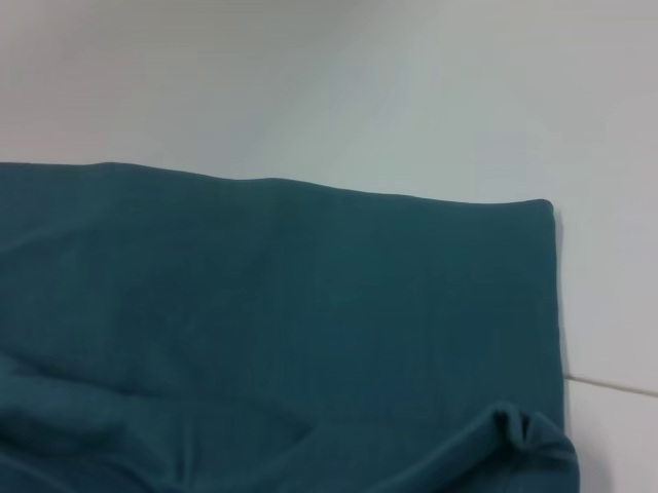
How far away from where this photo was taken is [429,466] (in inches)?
11.22

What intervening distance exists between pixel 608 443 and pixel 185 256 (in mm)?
281

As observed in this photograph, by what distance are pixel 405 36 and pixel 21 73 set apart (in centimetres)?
41.2

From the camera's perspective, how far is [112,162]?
1.695 feet

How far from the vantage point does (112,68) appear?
2.126 feet

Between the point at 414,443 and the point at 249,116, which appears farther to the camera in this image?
the point at 249,116

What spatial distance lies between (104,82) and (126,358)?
0.36 metres

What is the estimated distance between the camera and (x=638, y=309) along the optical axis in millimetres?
366

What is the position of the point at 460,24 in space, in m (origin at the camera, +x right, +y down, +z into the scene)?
(0.128, -0.231, 0.647)

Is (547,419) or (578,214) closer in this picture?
(547,419)

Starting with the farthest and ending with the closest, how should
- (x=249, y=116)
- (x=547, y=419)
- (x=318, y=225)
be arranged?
(x=249, y=116) → (x=318, y=225) → (x=547, y=419)

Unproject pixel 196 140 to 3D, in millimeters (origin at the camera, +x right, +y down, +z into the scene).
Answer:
(-119, -93, 537)

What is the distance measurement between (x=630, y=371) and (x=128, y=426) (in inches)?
10.58

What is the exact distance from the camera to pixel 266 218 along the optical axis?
45.2cm

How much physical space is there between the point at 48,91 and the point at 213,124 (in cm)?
20.3

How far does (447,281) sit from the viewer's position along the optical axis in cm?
39.2

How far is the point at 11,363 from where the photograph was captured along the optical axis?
0.38 m

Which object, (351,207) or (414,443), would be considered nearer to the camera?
(414,443)

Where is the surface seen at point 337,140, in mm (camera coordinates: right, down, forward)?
(2, -90, 520)

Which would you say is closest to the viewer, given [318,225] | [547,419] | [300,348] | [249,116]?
[547,419]

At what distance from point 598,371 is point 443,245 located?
0.408ft

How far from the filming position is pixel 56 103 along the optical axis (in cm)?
61.3

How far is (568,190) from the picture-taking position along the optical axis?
44.8cm
